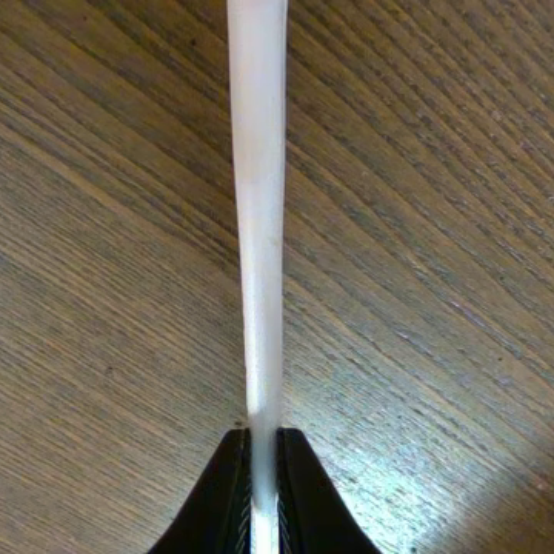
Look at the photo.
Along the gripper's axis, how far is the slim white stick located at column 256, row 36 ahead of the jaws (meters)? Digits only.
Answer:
0.037
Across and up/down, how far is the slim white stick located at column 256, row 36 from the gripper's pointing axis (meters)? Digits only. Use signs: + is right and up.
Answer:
[-0.002, 0.072]
